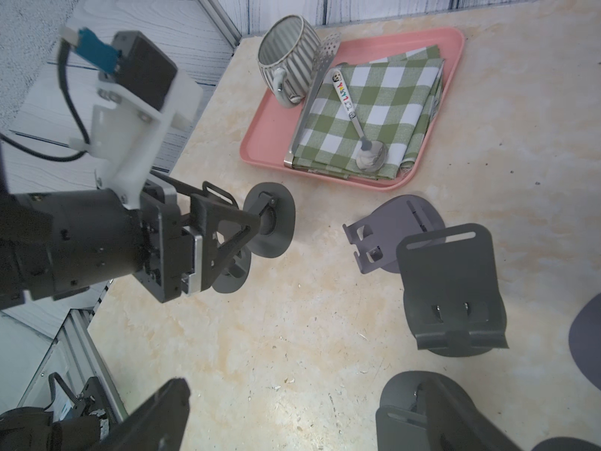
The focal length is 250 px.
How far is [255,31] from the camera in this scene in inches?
23.62

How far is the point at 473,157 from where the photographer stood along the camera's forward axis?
270 mm

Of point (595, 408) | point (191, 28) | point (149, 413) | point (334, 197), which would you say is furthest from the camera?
point (191, 28)

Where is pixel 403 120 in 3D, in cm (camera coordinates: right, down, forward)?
(12.6, -11.7, 31.0)

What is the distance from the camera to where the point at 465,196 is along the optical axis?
0.26 m

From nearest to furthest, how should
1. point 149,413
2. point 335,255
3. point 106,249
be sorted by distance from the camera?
1. point 149,413
2. point 106,249
3. point 335,255

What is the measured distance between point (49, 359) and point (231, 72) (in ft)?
2.40

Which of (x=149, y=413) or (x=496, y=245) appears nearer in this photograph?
(x=149, y=413)

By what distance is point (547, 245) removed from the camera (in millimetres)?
214

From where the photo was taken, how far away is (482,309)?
0.554ft

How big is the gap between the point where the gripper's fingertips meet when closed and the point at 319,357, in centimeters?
20.5

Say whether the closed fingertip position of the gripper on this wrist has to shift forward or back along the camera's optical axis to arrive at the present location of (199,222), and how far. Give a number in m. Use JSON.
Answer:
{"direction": "forward", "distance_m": 0.082}

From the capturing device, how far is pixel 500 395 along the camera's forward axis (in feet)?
0.64

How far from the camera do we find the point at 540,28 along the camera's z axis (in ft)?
0.93

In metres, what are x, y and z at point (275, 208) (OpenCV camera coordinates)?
(-0.028, -0.017, 0.288)

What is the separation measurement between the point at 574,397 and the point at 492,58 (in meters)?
0.32

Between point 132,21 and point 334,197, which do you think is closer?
point 334,197

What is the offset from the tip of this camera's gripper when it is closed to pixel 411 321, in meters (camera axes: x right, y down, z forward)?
(0.085, 0.016, 0.103)

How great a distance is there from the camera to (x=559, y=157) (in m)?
0.23

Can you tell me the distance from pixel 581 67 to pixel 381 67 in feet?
0.66

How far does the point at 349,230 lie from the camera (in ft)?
0.96

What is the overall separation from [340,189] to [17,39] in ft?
1.83

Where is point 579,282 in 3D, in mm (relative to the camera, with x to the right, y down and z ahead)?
(226, 42, 196)

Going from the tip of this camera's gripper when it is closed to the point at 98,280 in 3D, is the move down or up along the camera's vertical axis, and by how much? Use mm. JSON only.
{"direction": "up", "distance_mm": 25}

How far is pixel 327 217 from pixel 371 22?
318 millimetres

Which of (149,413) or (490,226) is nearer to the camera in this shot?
(149,413)

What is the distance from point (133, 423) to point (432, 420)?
92mm
